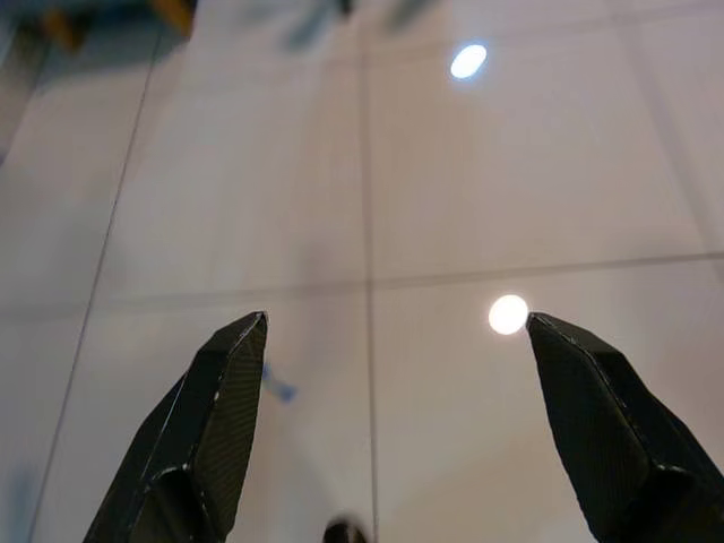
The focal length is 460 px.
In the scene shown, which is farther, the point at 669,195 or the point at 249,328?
the point at 669,195

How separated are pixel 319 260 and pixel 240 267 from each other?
146 mm

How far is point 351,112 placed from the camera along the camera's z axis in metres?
0.98

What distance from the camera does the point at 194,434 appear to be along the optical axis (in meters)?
0.07

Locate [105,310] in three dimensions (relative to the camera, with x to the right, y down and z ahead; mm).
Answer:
(-472, 87, 844)

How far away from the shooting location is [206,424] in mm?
74

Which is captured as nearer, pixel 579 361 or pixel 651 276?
pixel 579 361

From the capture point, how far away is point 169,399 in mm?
79

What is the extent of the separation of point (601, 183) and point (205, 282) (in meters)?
0.75

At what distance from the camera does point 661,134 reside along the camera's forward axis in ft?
2.84

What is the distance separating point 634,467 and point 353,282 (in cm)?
75.7

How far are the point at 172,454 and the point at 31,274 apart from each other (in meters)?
1.03

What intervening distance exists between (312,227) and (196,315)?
262mm

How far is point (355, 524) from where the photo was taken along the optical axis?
26.21 inches

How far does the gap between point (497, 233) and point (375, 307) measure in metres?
0.26

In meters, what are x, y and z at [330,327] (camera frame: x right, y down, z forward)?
(-0.054, 0.111, 0.797)

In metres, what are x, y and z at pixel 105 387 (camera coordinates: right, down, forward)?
(-0.443, 0.215, 0.791)

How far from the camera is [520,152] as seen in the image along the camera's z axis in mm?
895

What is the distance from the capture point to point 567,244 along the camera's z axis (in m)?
0.81

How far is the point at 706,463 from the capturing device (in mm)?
68
